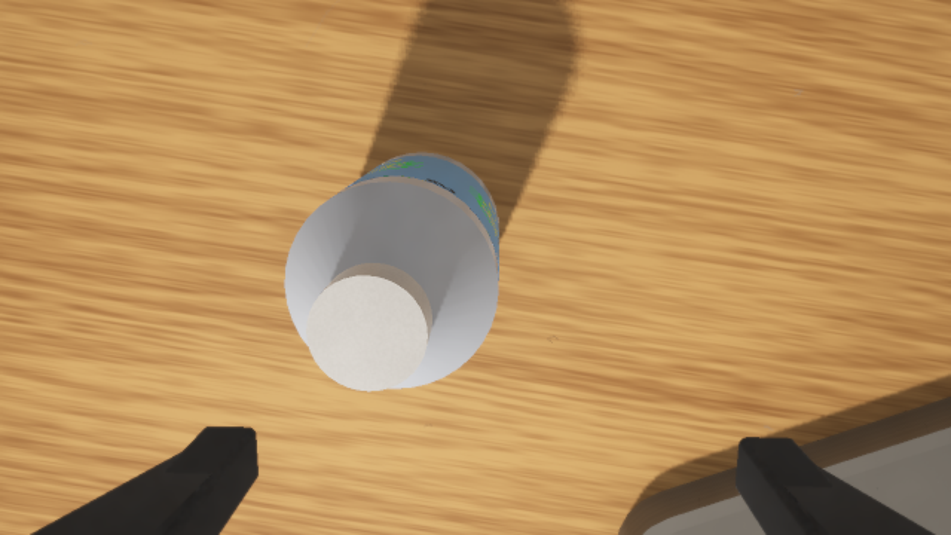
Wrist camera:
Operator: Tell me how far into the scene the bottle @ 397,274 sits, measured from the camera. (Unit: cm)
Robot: Approximately 18.6 centimeters.
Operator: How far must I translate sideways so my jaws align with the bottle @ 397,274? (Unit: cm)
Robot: Left 2.5 centimeters.
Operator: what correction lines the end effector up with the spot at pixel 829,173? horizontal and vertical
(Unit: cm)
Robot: Right 13.6 centimeters; up 3.3 centimeters.
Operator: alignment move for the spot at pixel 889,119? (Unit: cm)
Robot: Right 15.7 centimeters; up 5.4 centimeters.
